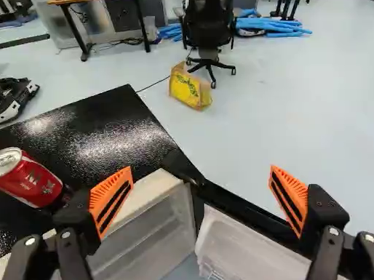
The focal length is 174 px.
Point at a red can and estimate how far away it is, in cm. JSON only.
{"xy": [26, 178], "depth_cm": 26.6}
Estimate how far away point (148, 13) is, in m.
2.600
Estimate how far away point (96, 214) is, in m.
0.119
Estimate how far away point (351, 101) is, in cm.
176.0
